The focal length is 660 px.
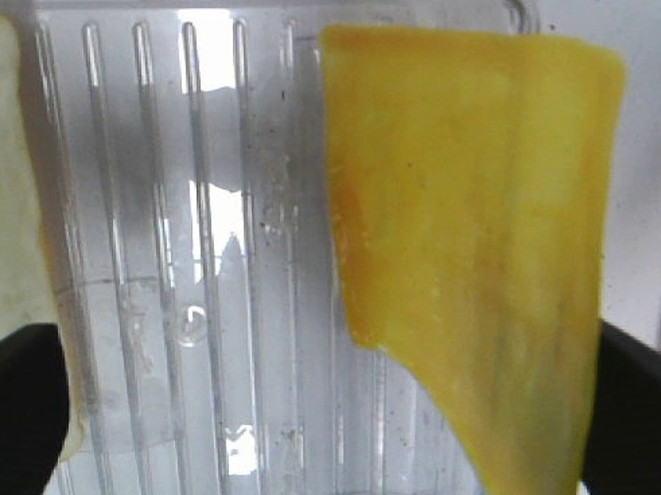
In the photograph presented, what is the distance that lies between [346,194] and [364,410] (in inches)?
2.57

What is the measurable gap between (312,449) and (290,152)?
8.6 cm

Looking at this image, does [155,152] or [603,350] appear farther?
[155,152]

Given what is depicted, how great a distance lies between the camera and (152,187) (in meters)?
0.159

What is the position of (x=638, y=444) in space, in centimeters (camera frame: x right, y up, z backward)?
(4.4, -2.8, -10.0)

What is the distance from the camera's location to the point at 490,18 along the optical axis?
0.149 metres

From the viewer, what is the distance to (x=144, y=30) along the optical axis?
5.69 inches

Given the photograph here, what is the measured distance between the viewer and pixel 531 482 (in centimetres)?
10.9

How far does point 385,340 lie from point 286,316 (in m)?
0.027

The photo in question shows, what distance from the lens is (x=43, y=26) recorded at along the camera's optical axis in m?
0.142

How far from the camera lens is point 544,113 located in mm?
93

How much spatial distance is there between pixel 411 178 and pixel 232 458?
4.05 inches

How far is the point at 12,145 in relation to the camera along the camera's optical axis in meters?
0.133

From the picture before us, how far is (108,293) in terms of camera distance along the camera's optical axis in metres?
0.169

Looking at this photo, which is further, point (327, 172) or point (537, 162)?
point (327, 172)

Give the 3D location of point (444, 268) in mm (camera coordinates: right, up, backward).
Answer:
(22, -4, -126)

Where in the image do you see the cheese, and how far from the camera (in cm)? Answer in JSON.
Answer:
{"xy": [475, 262], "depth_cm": 11.4}

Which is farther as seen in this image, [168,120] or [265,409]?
[265,409]
